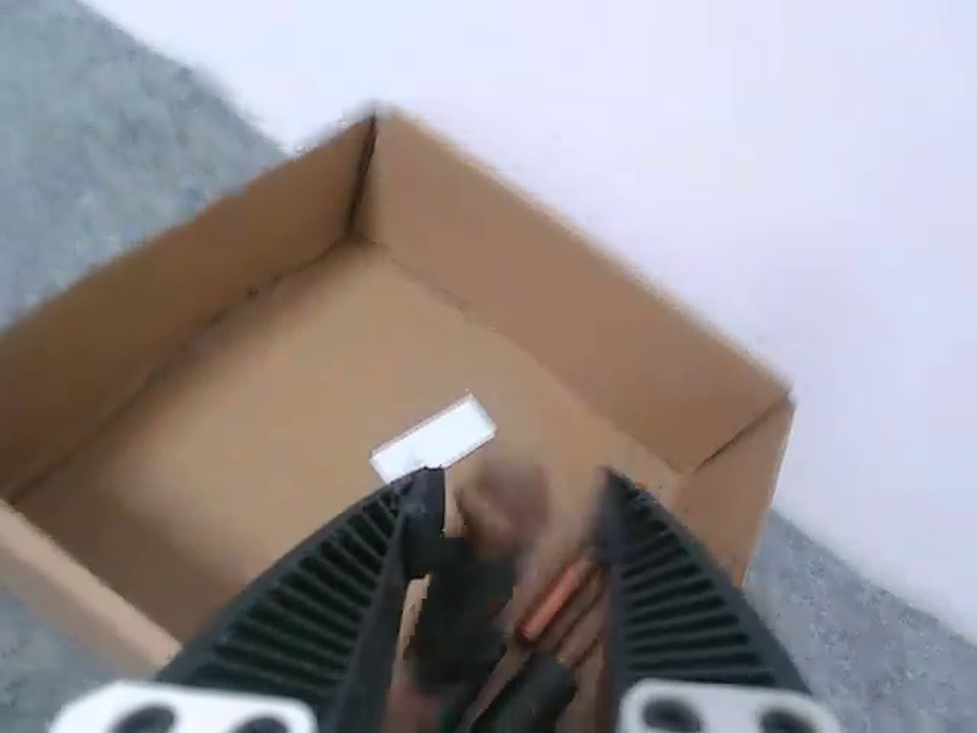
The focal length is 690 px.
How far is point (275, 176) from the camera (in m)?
0.225
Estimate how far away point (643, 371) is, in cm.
27.3
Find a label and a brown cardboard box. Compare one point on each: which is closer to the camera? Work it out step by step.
Label: pixel (438, 442), depth ≈ 26.0 cm
Brown cardboard box: pixel (199, 403), depth ≈ 23.4 cm
Comparison: 23.4 < 26.0
Answer: brown cardboard box
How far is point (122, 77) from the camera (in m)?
0.302
